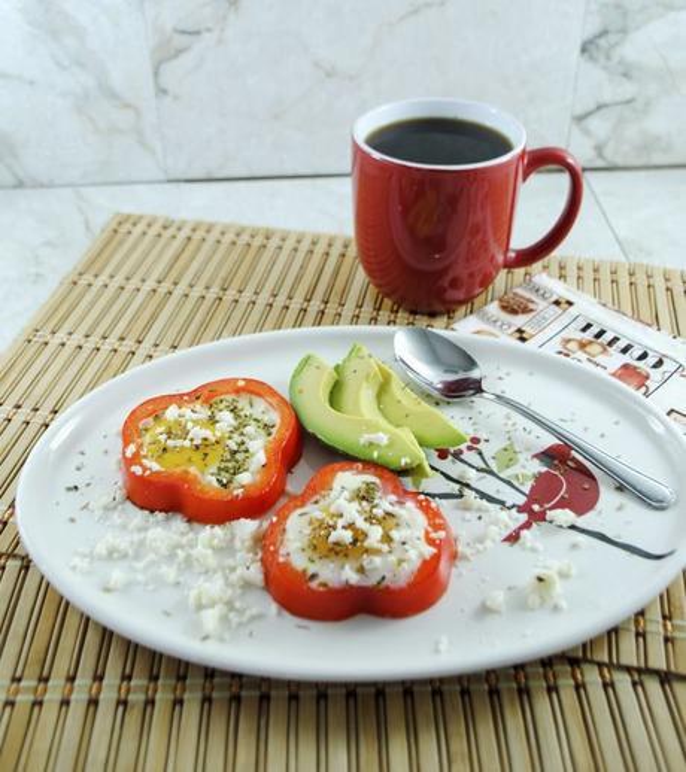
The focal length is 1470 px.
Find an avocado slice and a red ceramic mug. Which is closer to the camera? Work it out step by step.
Avocado slice: at (348, 425), depth ≈ 63.6 cm
Red ceramic mug: at (448, 210), depth ≈ 72.3 cm
Compare the depths: 63.6 < 72.3
Closer: avocado slice
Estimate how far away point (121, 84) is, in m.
0.975
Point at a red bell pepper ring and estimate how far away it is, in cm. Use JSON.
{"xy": [358, 595], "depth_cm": 55.7}
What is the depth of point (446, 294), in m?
0.762
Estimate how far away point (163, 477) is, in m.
0.604
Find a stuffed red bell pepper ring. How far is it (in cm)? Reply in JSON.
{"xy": [357, 547], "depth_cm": 56.8}
